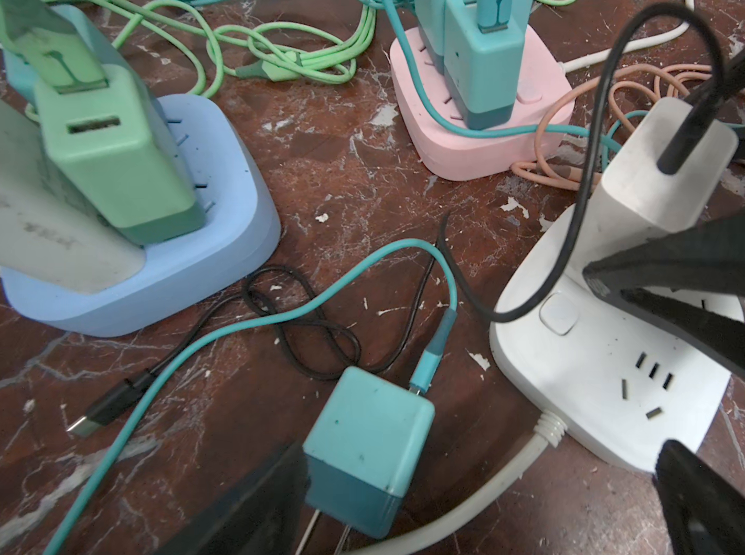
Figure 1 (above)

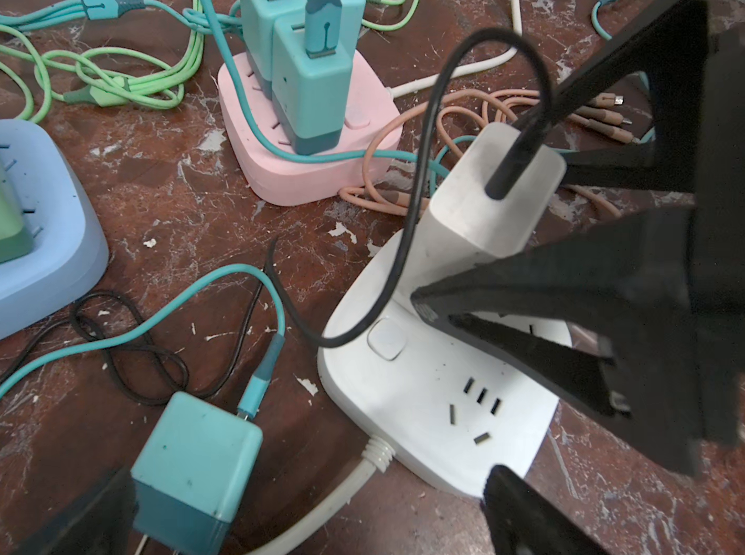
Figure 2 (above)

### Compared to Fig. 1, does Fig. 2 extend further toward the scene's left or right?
Right

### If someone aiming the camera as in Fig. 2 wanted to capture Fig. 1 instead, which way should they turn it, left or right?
Left

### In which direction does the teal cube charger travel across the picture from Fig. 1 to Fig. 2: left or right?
Left

